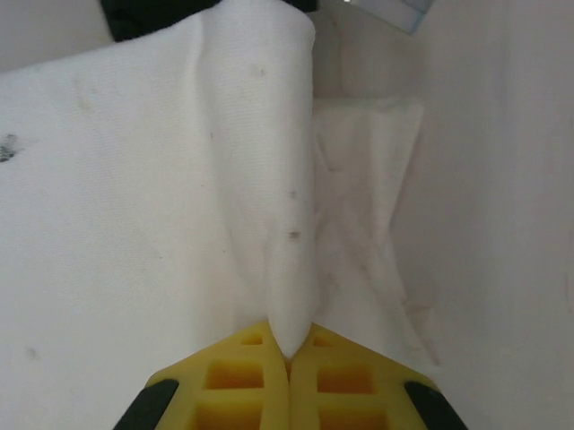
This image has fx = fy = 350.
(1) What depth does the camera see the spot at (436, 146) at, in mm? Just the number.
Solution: 247
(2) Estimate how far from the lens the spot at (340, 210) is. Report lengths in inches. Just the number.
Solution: 8.7
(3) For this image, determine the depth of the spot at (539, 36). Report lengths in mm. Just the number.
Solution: 271
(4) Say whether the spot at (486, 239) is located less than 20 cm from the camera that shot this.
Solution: no
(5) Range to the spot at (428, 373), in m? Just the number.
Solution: 0.267
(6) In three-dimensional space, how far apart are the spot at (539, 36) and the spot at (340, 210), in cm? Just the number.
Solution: 21.8
